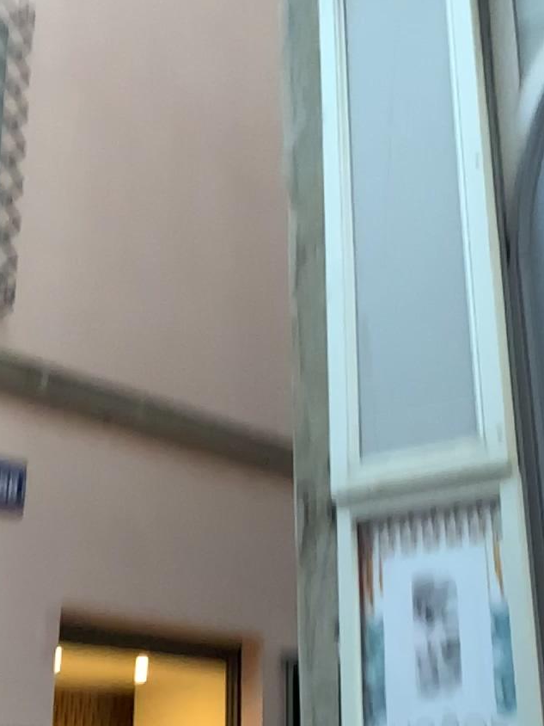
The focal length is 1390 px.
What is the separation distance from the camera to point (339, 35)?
13.3 feet

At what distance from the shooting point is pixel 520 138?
3.65 meters

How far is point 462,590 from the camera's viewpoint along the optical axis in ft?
11.1

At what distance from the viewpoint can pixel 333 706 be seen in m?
3.52

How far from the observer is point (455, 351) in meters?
3.54

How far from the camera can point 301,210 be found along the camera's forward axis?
161 inches

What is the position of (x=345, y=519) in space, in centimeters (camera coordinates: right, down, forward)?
(19, 40, 362)

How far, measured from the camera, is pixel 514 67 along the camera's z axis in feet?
12.2

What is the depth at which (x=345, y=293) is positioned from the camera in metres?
3.77

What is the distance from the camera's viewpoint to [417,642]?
3.43m
